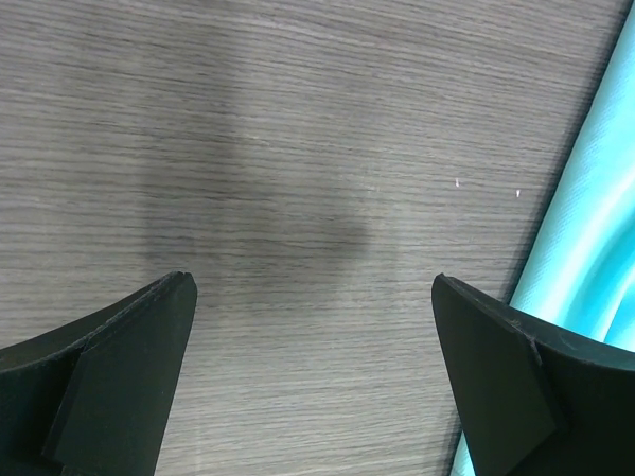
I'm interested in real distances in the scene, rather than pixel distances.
Straight-line distance, point <29, 162> to point <247, 106>? No need to be exact. Reply in plain English. I'd say 3 inches.
What is the Euclidean distance between point <233, 200> and point <423, 137>? No need to be exact. Reply in plain English. About 3 inches apart.
What distance is there between point <453, 29> and point <70, 336>? No need to be exact. Reply in plain English. My estimate is 7 inches.
If I'm looking through this camera, how far away is point <214, 56>? No need to be exact. Reply in plain English. 6 inches or so.
Can you tell me whether point <29, 162> or point <423, 137> is closer to the camera? Reply in plain English. The nearer one is point <29, 162>.
For this image, determine the depth of point <453, 29>. No need to be exact. Reply in plain English. 7 inches.
Point <70, 336> closer than point <233, 200>? Reply YES or NO. YES
distance from camera to point <247, 106>? No need to be exact. Reply in plain English. Roughly 6 inches from the viewpoint.
